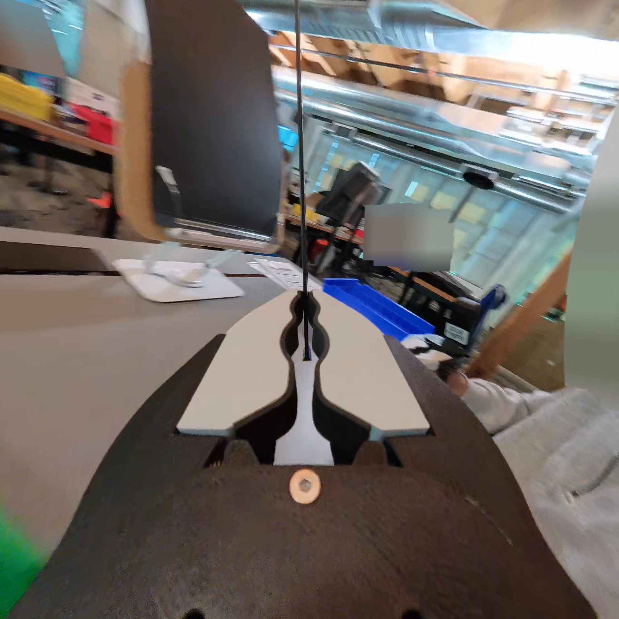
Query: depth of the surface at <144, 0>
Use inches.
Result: approximately 13.9 inches
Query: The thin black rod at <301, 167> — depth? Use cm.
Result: approximately 18.7 centimeters
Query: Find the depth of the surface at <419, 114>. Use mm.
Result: approximately 4444 millimeters
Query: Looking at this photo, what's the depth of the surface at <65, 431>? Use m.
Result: approximately 0.238 meters
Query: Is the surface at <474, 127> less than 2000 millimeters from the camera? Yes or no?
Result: no
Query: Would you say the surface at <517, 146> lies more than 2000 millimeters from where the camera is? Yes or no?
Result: yes
